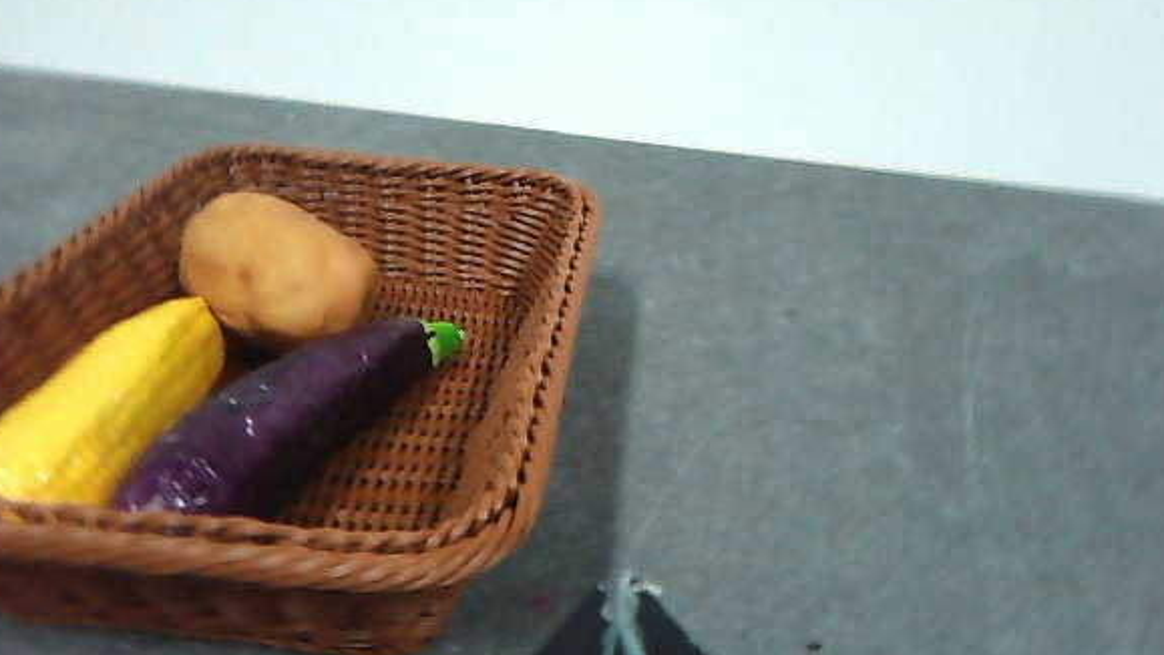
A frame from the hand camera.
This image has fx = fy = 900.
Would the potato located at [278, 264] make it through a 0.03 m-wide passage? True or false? false
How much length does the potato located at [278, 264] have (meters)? 0.080 m
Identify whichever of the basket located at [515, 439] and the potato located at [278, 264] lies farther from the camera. the potato
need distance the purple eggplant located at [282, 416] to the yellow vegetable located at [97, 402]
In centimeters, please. 5.2 cm
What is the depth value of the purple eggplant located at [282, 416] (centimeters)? 28.3 cm
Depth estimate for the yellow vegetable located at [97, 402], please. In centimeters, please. 27.2 cm
